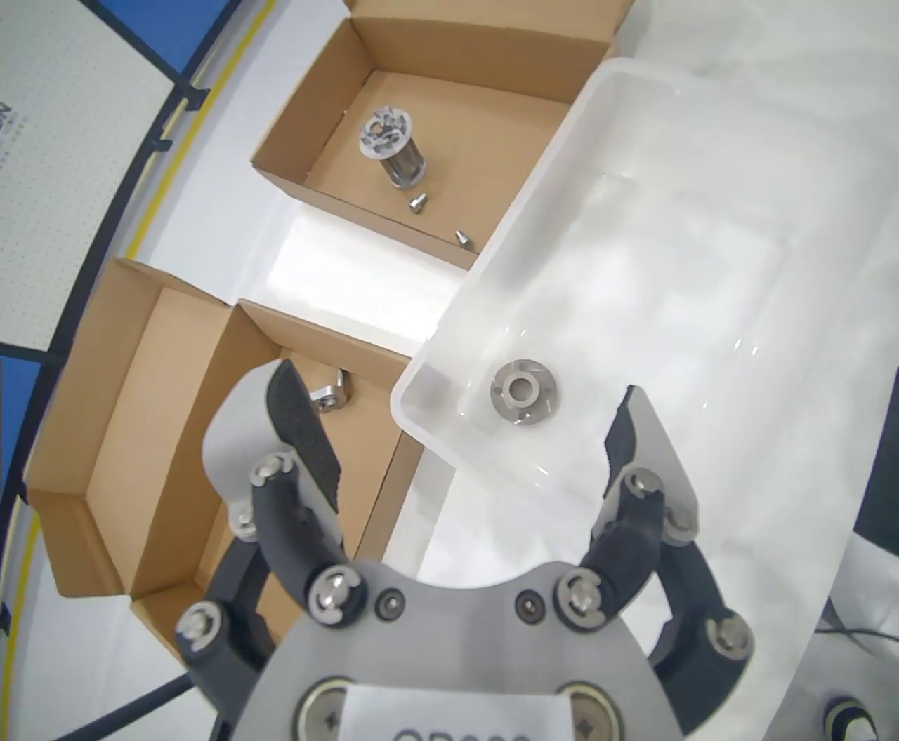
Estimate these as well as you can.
Question: Test: the round metal flange width greater than 0.093 m? Format: JSON
Answer: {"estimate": false}

Question: Which of the two, the round metal flange or the small bracket, is further from the camera? Format: JSON
Answer: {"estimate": "small bracket"}

